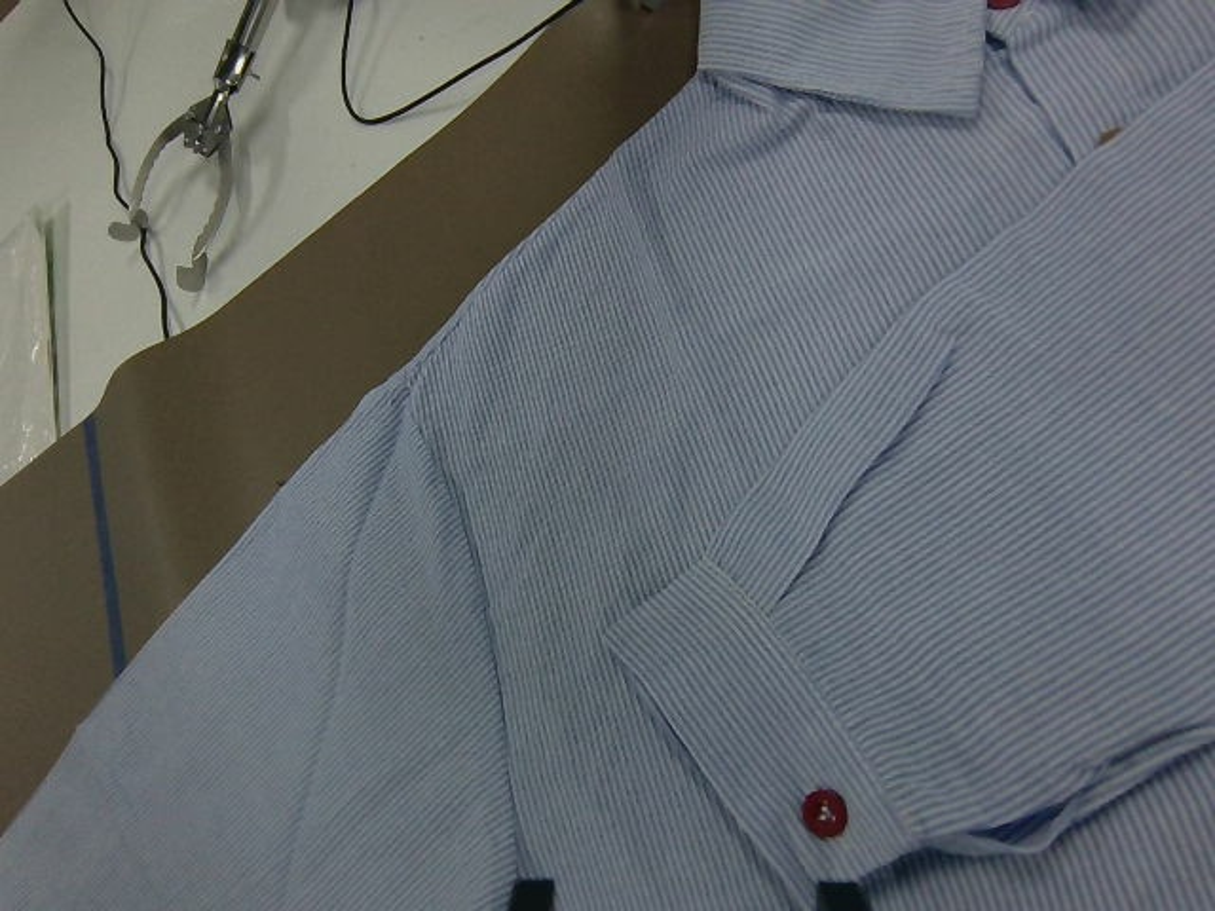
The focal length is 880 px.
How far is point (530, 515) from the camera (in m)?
0.331
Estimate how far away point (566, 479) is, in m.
0.327
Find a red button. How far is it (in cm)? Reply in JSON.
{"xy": [822, 811], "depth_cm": 24.9}
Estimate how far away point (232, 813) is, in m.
0.362
